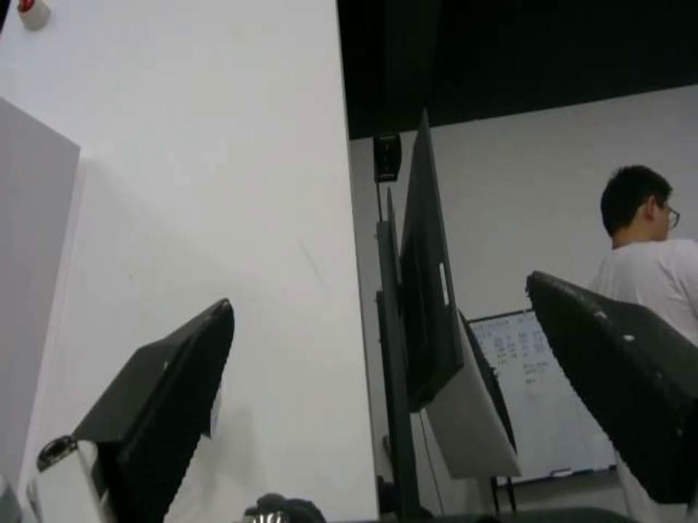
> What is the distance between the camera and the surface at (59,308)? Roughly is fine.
39 in
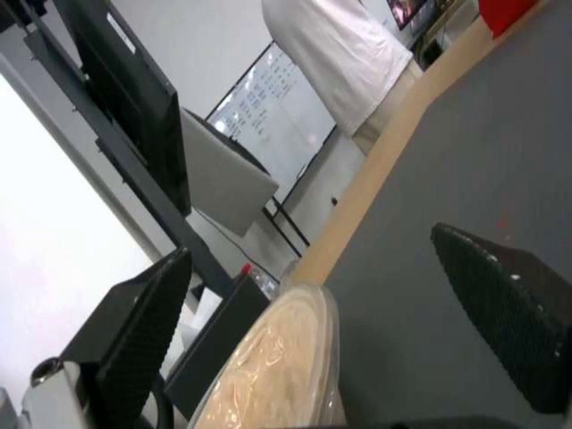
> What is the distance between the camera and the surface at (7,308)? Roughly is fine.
22 in
